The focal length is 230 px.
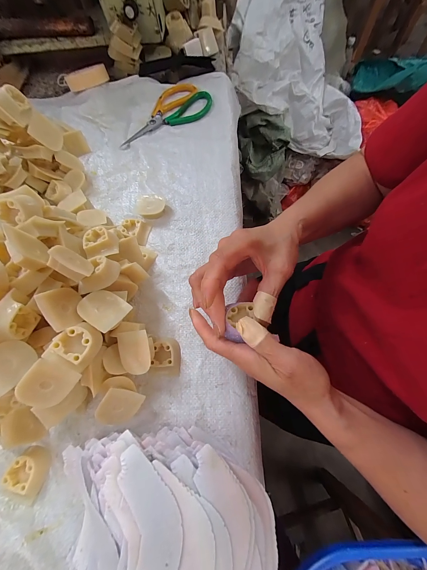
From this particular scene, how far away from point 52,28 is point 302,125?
2.721 ft

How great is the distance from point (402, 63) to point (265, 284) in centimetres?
138.1

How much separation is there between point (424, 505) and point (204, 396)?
0.20m

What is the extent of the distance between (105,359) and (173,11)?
69.9cm

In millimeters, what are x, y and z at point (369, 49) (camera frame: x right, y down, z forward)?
(1271, -1914, 1897)

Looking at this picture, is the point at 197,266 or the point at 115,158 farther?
the point at 115,158

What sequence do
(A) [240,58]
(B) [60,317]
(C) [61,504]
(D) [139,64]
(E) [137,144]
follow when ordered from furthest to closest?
(A) [240,58], (D) [139,64], (E) [137,144], (C) [61,504], (B) [60,317]

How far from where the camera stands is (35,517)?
0.780 feet

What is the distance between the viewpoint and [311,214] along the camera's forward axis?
25.8 cm

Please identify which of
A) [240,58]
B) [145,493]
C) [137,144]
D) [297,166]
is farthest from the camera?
[297,166]

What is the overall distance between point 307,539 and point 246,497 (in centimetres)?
90.6

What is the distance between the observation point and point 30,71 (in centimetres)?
54.3

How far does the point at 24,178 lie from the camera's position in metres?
0.36

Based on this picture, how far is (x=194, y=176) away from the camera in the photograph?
1.287 feet

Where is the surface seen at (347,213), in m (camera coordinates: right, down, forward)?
(0.167, -0.089, 0.291)

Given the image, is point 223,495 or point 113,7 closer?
point 223,495

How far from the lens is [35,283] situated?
0.23m

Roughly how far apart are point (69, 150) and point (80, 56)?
28.6cm

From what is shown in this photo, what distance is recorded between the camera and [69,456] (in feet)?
0.80

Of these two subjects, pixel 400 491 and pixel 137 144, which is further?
pixel 137 144

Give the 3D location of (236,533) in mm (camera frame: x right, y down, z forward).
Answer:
(19, 201, 189)

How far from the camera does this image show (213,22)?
1.630 feet

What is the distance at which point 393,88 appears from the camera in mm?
972
